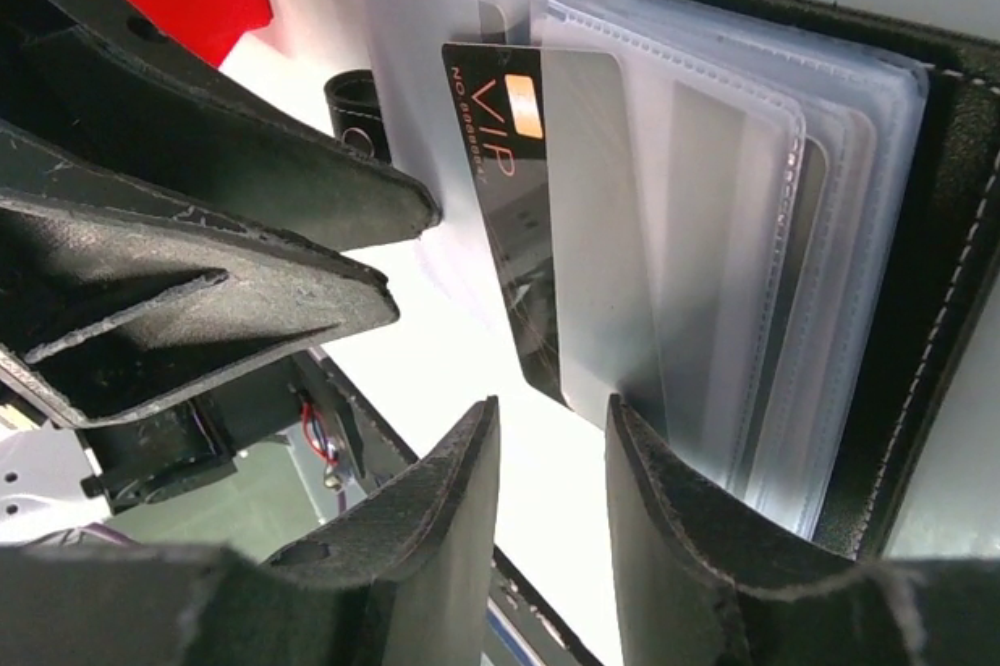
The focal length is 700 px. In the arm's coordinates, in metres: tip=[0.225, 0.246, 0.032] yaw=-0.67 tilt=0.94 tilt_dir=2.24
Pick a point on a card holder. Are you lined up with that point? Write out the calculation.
Card holder: pixel (999, 84)
Spot straight below the gripper: (586, 395)
Gap right in the picture ~ 0.054 m
Gap up in the picture ~ 0.083 m
Picture right, in the arm's axes = (cos(yaw), sin(yaw)) = (cos(-0.67), sin(-0.67)) = (0.784, -0.621)
Picture up, in the arm's axes = (-sin(yaw), cos(yaw)) = (0.621, 0.784)
Move = gap right * picture right + gap up * picture up = 0.054 * (0.784, -0.621) + 0.083 * (0.621, 0.784) = (0.094, 0.032) m
Target = tip + move = (0.225, 0.246) + (0.094, 0.032) = (0.319, 0.278) m
Length of the move = sqrt(0.094**2 + 0.032**2) = 0.099 m
Lined up (within 0.02 m)? 0.099 >= 0.02, so no
